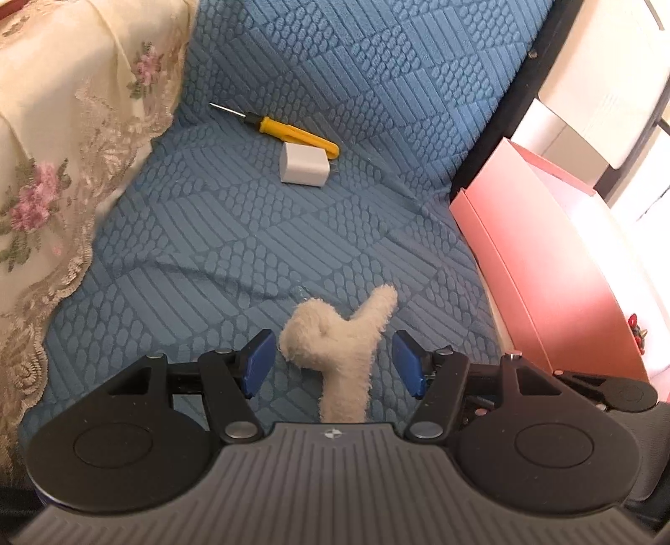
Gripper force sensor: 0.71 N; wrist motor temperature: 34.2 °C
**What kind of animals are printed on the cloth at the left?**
The cloth at the left doesn't show animals; it is decorated with pink flowers and leaves.

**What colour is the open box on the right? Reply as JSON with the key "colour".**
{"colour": "pink"}

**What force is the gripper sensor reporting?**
The gripper force sensor reports 0.71 N.

**What's the depth to the yellow screwdriver at (293, 130)?**
Somewhere near 33.5 cm.

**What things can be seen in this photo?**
There is a screwdriver, a small white block, a fluffy cream-coloured object, an open box, a lace-edged cloth and a quilted blue cover, with the gripper in front.

